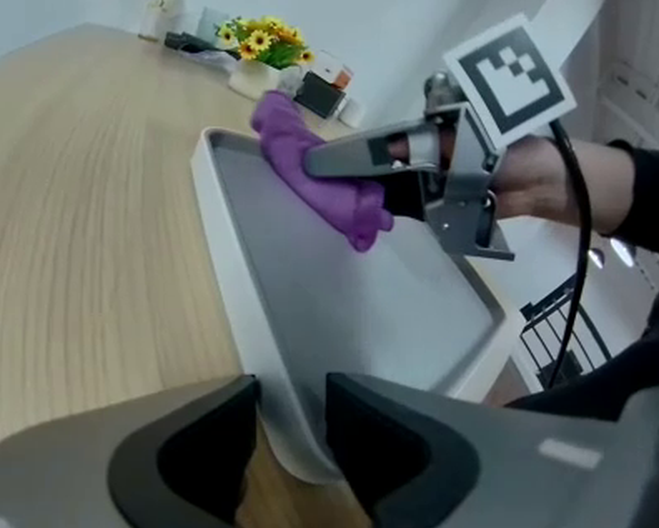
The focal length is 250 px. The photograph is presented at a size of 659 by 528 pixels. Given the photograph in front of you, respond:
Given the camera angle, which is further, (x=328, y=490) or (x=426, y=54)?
(x=426, y=54)

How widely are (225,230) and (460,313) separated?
0.873ft

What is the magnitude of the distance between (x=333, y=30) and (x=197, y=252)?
984 mm

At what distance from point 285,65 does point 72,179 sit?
501 millimetres

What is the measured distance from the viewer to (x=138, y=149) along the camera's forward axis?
16.3 cm

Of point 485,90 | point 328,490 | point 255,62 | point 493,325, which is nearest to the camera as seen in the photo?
point 328,490

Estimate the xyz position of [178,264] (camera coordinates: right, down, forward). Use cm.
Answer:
(-8.4, 0.0, 12.6)

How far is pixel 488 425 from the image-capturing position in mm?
58

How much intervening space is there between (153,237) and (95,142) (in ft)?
0.39

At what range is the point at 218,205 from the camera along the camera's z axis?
13.8 cm

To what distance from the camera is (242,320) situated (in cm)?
11.2

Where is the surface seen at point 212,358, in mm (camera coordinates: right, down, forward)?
(-54, 45, 105)

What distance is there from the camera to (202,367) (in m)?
0.10

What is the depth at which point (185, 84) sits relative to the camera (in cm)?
31.9

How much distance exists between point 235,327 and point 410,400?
0.08m

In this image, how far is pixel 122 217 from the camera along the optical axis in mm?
119

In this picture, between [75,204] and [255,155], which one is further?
[255,155]

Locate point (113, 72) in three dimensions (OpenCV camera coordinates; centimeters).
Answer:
(-29.5, -27.6, 22.2)

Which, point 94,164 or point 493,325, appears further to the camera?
point 493,325

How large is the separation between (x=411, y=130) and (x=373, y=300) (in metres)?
0.12

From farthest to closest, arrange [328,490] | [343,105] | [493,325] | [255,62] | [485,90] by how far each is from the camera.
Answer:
1. [343,105]
2. [255,62]
3. [493,325]
4. [485,90]
5. [328,490]

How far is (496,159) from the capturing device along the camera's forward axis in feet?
0.44

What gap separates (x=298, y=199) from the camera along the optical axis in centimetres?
22.7
